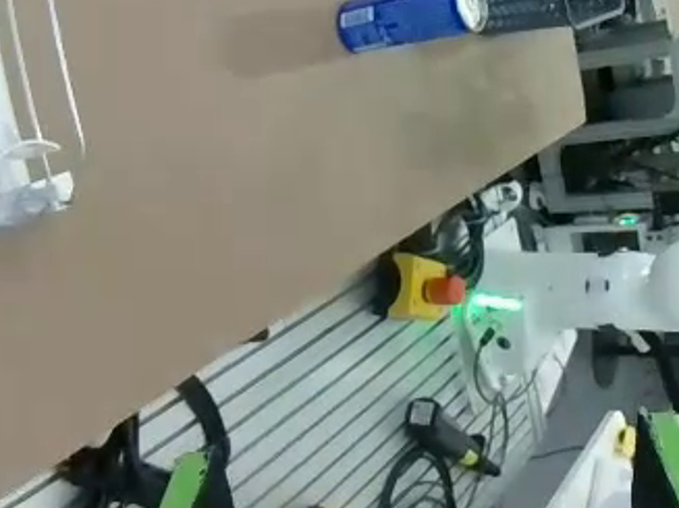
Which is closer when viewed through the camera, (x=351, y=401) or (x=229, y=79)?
(x=229, y=79)

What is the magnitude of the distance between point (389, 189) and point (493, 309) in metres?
0.394

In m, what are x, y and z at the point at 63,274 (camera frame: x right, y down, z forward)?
(-0.181, 0.014, 0.468)

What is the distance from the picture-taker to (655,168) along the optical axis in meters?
3.108

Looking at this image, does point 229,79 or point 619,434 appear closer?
point 229,79

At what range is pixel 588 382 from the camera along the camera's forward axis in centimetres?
350.2

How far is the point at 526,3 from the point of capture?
2.670 feet

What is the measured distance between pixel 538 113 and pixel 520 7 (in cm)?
22.9

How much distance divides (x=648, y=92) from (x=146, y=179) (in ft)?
9.838

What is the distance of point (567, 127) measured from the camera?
110.7cm

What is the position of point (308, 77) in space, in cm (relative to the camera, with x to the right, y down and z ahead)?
(-2.9, -15.6, 65.2)

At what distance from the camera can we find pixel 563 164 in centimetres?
341.2

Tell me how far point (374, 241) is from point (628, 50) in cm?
250.5

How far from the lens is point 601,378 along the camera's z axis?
3.608m

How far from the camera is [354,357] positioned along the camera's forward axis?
3.005 ft

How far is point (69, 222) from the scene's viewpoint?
0.471 metres

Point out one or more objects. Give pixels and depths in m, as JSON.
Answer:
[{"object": "loose can", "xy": [414, 15], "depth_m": 0.630}]

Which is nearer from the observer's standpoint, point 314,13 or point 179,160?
point 179,160
